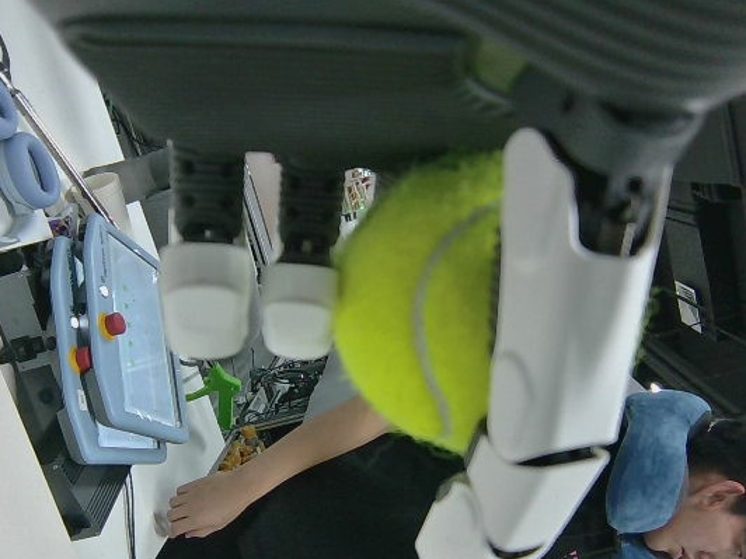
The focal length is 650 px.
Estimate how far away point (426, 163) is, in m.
0.11
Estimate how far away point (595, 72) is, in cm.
6.2
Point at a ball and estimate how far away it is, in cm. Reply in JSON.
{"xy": [419, 262], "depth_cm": 11.2}
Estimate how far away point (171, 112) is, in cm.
9.5
